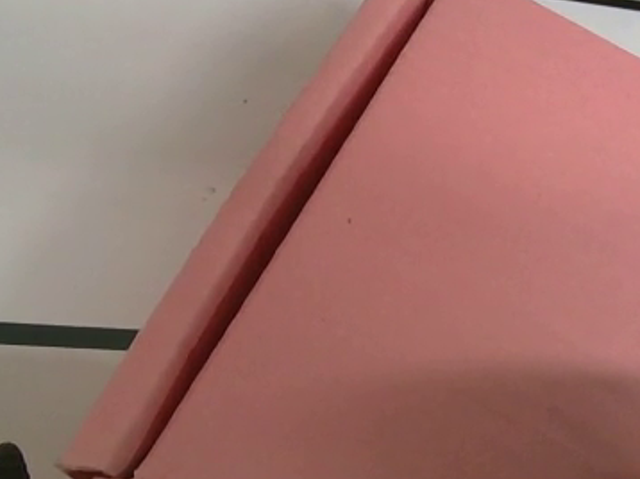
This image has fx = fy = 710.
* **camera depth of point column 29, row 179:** 5 inches
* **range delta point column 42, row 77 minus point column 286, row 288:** 2 inches
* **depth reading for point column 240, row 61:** 6 inches
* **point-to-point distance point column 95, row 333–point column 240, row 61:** 3 inches
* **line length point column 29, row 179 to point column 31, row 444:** 2 inches
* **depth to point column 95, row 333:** 5 inches
